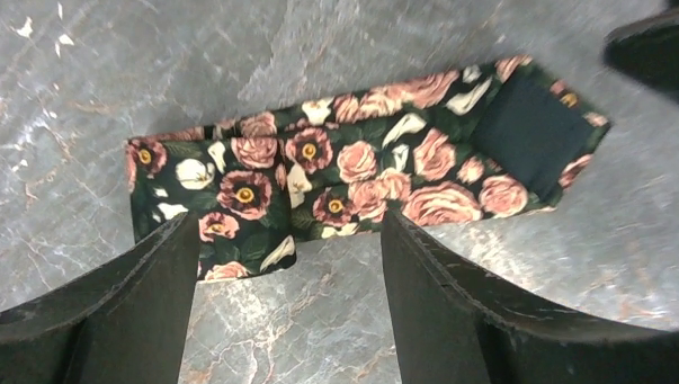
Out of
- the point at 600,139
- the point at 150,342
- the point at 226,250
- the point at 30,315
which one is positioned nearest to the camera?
the point at 30,315

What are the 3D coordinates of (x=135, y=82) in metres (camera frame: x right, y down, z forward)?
(-0.111, -0.060, 0.254)

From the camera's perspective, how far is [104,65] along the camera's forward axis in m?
0.254

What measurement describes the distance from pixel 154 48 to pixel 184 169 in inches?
3.64

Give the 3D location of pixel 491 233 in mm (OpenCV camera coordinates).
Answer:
(76, 21, 256)

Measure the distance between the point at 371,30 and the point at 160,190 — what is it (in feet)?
0.445

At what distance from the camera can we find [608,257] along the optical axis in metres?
0.257

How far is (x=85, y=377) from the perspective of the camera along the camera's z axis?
67 millimetres

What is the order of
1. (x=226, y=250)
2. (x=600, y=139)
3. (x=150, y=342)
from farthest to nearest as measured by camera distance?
(x=600, y=139)
(x=226, y=250)
(x=150, y=342)

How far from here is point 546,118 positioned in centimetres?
24.9

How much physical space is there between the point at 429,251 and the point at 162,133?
0.189m

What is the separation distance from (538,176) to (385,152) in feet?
0.252

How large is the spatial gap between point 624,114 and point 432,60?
99 millimetres

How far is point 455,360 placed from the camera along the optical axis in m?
0.086

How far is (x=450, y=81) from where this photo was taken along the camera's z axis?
248mm

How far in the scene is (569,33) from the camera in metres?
0.255

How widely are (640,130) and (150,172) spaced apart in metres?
0.240

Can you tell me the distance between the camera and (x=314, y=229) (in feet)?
0.815

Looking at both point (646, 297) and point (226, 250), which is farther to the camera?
point (646, 297)

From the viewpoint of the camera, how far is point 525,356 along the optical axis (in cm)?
6.1

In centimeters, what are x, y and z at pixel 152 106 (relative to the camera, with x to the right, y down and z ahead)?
(-10.2, -4.6, 25.4)

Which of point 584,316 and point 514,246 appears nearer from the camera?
point 584,316

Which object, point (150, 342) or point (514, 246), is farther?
point (514, 246)
